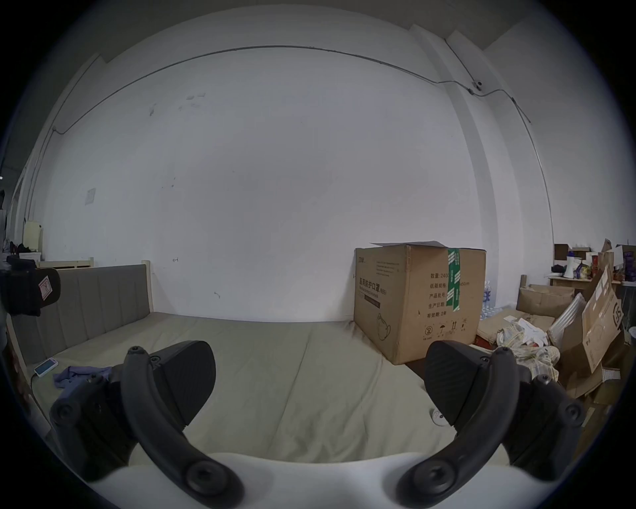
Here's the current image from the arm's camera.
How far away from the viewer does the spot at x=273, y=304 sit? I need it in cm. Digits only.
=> 118.8
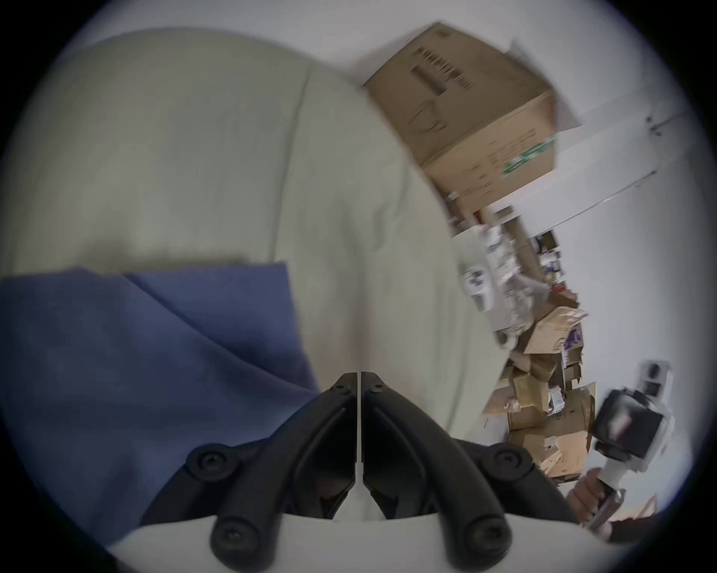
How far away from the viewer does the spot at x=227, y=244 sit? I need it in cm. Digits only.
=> 12.9
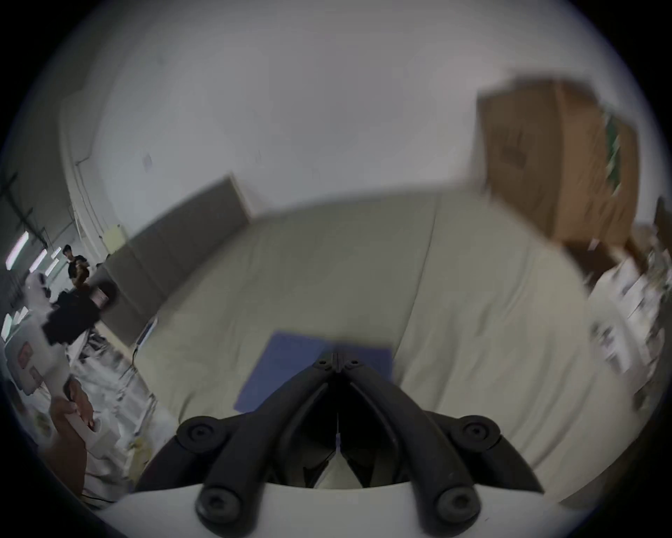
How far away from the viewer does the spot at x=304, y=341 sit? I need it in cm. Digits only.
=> 35.4
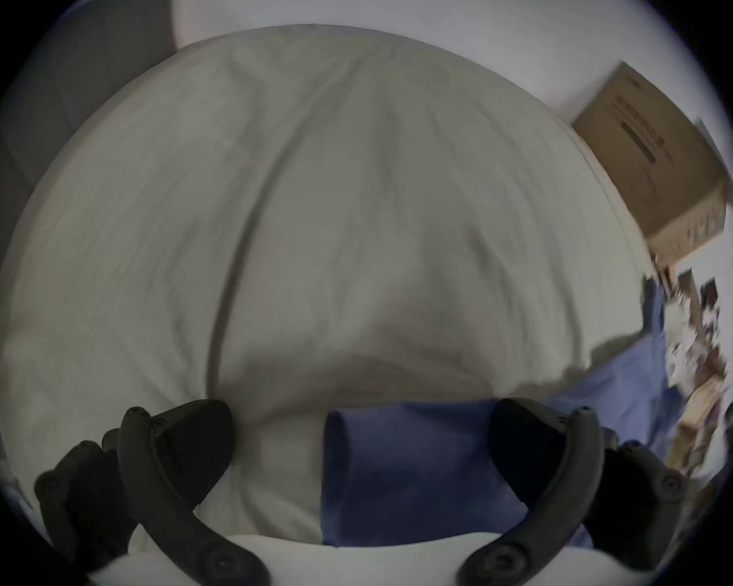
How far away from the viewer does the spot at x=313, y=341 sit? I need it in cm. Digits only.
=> 7.5
